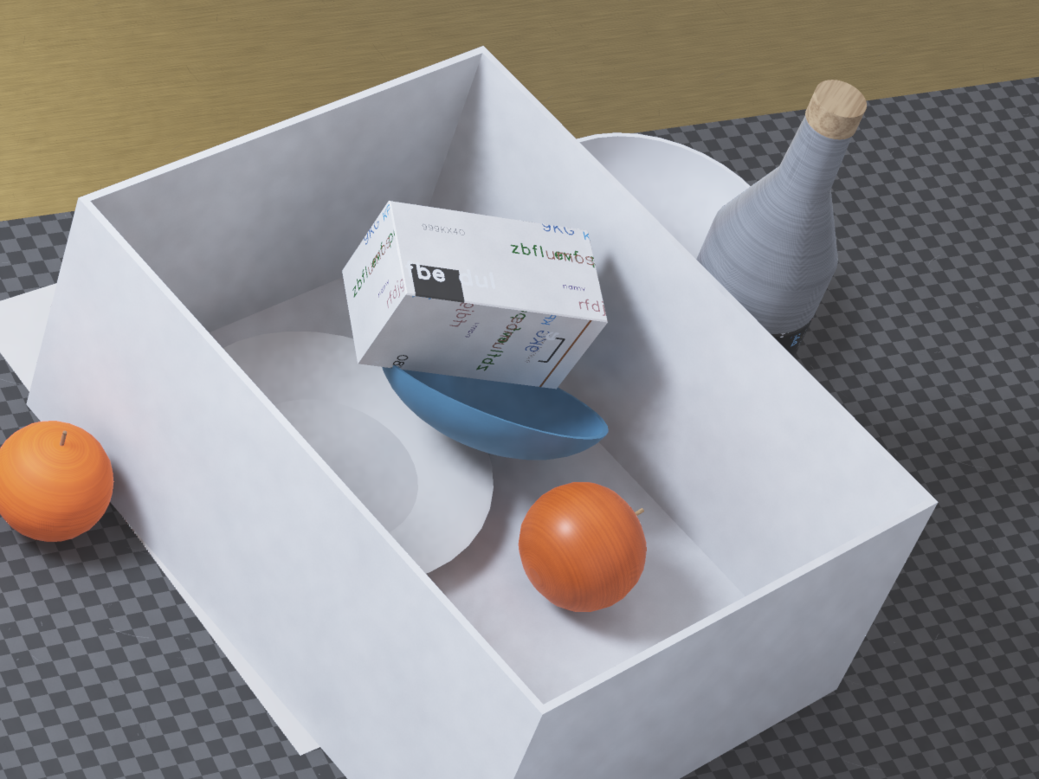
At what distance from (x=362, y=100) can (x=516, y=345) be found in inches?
6.66

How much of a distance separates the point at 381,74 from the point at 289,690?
176.7 centimetres

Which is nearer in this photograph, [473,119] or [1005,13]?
[473,119]

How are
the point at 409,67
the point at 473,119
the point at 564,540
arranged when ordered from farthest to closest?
the point at 409,67, the point at 473,119, the point at 564,540

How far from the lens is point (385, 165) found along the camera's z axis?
2.110 meters

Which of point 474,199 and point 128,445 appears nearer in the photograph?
point 128,445

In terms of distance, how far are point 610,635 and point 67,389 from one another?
342mm

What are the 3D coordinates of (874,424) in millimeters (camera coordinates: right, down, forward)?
(224, 22, 2217)

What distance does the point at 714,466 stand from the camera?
2.062 meters

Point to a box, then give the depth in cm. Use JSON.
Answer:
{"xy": [473, 296], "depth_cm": 197.7}

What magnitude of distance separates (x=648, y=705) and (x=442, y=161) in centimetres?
44.2

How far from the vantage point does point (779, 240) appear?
198.5 centimetres

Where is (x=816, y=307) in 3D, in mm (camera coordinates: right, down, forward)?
(171, -47, 2030)

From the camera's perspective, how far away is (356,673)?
73.73 inches

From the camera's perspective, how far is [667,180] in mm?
2267

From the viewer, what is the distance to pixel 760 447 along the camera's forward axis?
2.025 meters

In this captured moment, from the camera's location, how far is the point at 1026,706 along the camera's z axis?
6.849 ft

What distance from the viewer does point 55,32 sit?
139.22 inches
